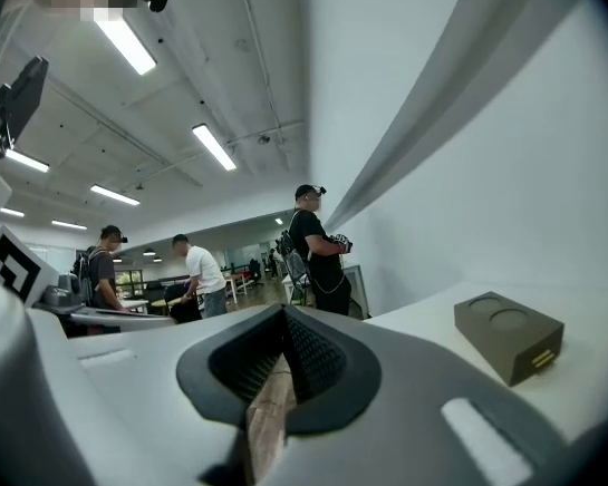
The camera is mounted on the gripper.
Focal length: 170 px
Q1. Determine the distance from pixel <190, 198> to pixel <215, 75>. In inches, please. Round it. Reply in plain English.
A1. The segment joining pixel <190, 198> and pixel <215, 75> has a length of 133in.

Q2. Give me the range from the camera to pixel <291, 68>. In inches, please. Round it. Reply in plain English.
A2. The camera is separated from pixel <291, 68> by 57in.

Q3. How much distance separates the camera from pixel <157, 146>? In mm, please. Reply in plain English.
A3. Pixel <157, 146> has a depth from the camera of 2203mm.

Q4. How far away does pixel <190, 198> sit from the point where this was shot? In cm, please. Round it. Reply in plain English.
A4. The camera is separated from pixel <190, 198> by 386cm.

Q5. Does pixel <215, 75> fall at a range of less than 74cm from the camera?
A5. No

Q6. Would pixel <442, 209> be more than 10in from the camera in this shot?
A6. Yes

